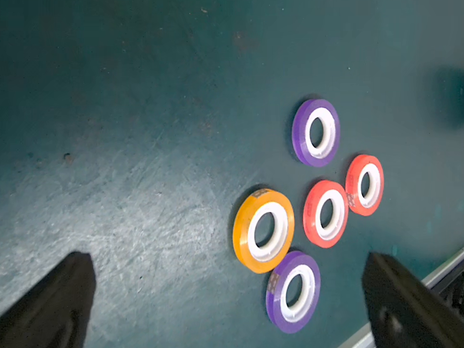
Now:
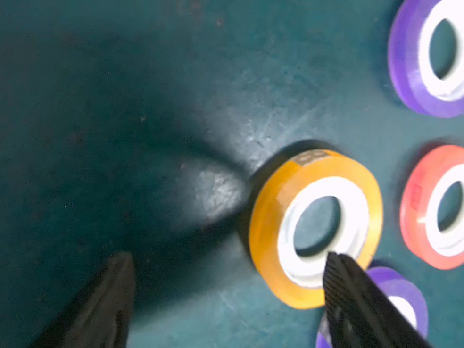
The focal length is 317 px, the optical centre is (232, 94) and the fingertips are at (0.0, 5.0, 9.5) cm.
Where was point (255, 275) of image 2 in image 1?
[235, 259]
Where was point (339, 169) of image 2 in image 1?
[273, 198]
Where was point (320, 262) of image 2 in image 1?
[267, 249]
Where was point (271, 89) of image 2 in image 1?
[241, 160]
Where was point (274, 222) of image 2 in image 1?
[245, 229]
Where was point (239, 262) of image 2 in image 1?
[228, 252]
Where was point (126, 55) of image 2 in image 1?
[180, 151]
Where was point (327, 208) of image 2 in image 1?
[268, 219]
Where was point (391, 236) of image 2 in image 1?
[299, 232]
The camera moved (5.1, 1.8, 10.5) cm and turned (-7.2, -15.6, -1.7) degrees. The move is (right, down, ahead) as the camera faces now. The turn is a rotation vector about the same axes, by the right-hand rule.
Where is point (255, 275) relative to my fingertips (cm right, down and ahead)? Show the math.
Same point in image 1: (235, 259)
Lens distortion: small
Without the rotation = (235, 259) rotated by (7.2, 15.6, 1.7) degrees = (317, 217)
Shift in x = 317 - 255 = 62 px
Pixels from centre = 317 - 232 = 85 px
Depth = (focal length · move right - pixels from centre · move ahead) / shift = (317 · 5.1 - 85 · 10.5) / 62 = (1616.7 - 892.5) / 62 = 724.2 / 62 = 11.7 cm
Right of the camera ≈ 0.9 cm
Down from the camera ≈ 6.3 cm
Offset = (right, down, depth) - fingertips = (0.9, 6.3, 11.7) - (0.0, 5.0, 9.5) = (0.9, 1.3, 2.2) cm
Between the fingers? no
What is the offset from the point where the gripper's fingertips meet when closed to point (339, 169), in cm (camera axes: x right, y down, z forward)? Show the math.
Same point in image 1: (273, 198)
Lens distortion: small, but non-square pixels can throw off triangulation
Depth by eye ≈ 11.1 cm
Right of the camera = (x - centre x) · depth / focal length = (339 - 232) · 11.1 / 317 = 3.7 cm
Down from the camera = (y - centre y) · depth / focal length = (169 - 94) · 11.1 / 317 = 2.6 cm
Offset = (right, down, depth) - fingertips = (3.7, 2.6, 11.1) - (0.0, 5.0, 9.5) = (3.7, -2.4, 1.6) cm
Between the fingers? no
